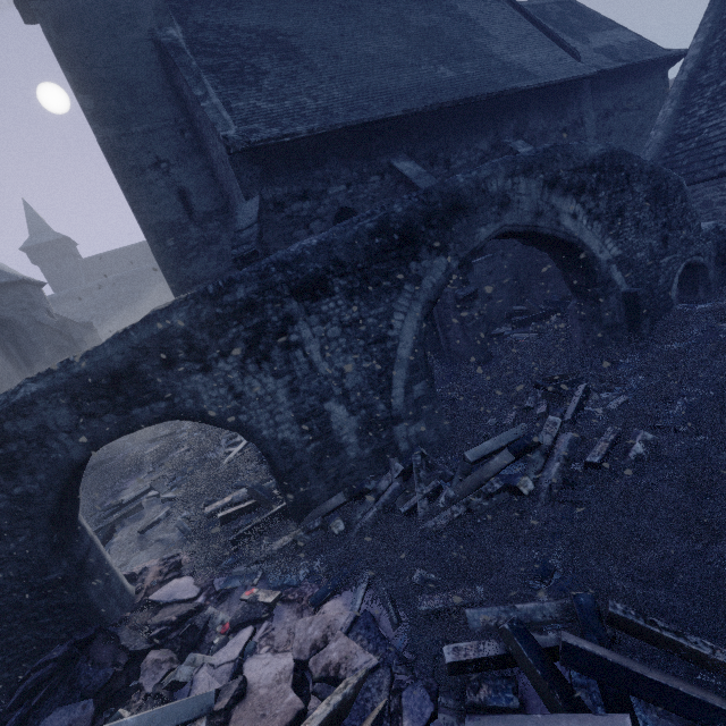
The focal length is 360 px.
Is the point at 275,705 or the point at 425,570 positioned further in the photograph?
the point at 425,570

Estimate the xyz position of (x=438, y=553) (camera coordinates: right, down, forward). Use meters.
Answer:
(0.97, 2.44, 4.66)

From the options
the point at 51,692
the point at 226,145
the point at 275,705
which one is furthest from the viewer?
the point at 226,145

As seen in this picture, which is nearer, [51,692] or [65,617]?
[51,692]

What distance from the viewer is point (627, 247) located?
315 inches

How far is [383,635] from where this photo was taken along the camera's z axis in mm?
4137

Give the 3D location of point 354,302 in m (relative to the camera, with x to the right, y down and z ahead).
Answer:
(-0.14, -0.99, 5.95)

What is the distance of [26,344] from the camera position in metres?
14.8

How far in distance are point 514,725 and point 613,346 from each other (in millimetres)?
7558

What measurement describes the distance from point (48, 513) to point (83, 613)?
5.41ft

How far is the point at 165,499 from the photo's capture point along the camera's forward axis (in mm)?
9172

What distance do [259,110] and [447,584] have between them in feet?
35.1

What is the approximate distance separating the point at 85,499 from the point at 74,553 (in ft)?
23.0

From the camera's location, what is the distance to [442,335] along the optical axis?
37.7 feet

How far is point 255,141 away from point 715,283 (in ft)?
38.7

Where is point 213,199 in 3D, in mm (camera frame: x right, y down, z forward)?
(-4347, -4777, 10578)

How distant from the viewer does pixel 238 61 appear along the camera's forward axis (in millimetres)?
9805

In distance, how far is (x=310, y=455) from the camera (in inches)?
237

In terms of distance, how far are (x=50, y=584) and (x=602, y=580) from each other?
273 inches

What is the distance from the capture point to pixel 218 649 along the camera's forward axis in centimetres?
477

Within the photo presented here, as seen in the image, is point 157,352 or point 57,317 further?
point 57,317

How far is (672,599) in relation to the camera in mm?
3590

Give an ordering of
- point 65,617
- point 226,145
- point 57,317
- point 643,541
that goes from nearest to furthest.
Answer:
point 643,541 < point 65,617 < point 226,145 < point 57,317
